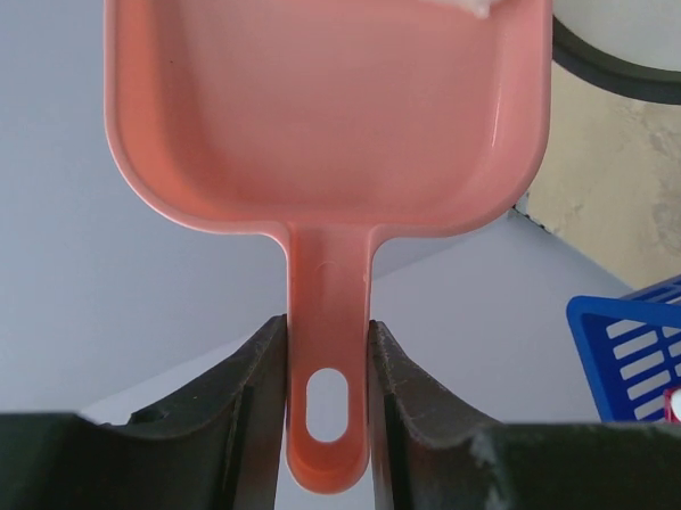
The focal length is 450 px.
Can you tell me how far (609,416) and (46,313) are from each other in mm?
544

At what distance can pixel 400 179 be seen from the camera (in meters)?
0.153

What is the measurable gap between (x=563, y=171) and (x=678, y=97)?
419mm

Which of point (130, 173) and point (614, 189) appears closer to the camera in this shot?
point (130, 173)

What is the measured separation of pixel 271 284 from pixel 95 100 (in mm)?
278

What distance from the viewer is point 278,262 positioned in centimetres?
55.6

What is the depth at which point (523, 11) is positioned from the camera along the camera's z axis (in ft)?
0.472

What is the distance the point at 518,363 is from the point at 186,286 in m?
0.394

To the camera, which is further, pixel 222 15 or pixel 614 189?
pixel 614 189

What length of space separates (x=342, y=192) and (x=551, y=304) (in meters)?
0.483

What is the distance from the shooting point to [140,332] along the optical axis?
51.9 centimetres

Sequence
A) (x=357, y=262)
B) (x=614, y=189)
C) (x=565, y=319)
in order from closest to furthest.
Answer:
(x=357, y=262), (x=614, y=189), (x=565, y=319)

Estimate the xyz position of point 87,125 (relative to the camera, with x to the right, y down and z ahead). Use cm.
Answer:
(-26.9, -13.7, 47.4)

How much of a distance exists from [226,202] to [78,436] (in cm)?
12.3

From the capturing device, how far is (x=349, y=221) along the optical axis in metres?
0.135

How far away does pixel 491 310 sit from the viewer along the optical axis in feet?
1.826

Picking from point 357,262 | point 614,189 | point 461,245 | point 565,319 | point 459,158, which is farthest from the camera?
point 461,245

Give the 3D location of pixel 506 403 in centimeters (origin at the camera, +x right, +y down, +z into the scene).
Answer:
(17.5, 15.7, 46.2)

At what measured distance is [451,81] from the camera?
150mm

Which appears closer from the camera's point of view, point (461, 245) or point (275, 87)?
point (275, 87)

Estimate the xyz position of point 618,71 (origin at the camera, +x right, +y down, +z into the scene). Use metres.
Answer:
(0.099, -0.065, 0.153)

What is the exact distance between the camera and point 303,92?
150mm

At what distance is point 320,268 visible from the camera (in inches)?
5.20
